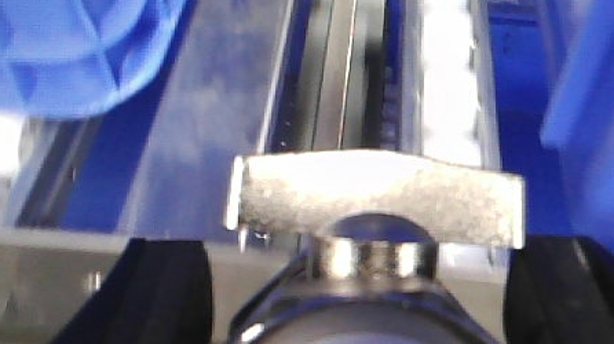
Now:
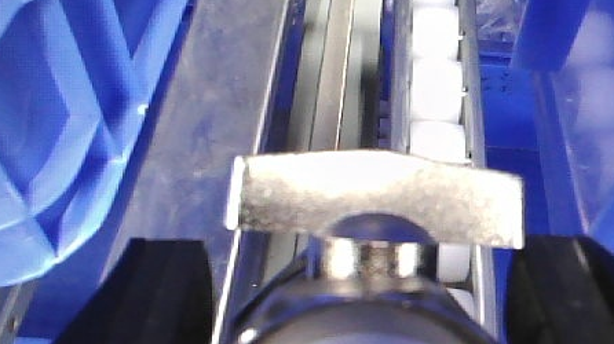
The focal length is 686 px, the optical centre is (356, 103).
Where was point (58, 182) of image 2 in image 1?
[123, 21]
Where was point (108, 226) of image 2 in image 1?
[160, 77]
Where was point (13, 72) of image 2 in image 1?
out of view
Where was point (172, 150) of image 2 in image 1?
[216, 11]
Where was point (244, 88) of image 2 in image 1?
out of view
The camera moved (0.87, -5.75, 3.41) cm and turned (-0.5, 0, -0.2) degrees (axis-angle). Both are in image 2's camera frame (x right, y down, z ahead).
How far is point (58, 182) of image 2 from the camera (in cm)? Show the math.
Same point in image 1: (123, 21)
Lens distortion: small
Corrected for the turn = (123, 21) rotated by (0.5, 0, 0.2) degrees = (123, 14)
Shift in y = 14 - 182 = -168 px
Pixels from centre = 14 - 103 = -89 px
Depth = (focal length · move down - pixels from centre · move ahead) / shift = (686 · (-5.75) - (-89) · 3.41) / (-168) = (-3944.5 - (-303.49)) / (-168) = -3641.01 / (-168) = 21.7 cm
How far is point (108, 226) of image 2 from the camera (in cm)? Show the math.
Same point in image 1: (160, 77)
Lens distortion: small
Corrected for the turn = (160, 77) rotated by (0.5, 0, 0.2) degrees = (160, 70)
Shift in y = 70 - 226 = -156 px
Pixels from centre = 70 - 103 = -33 px
Depth = (focal length · move down - pixels from centre · move ahead) / shift = (686 · (-5.75) - (-33) · 3.41) / (-156) = (-3944.5 - (-112.53)) / (-156) = -3831.97 / (-156) = 24.6 cm
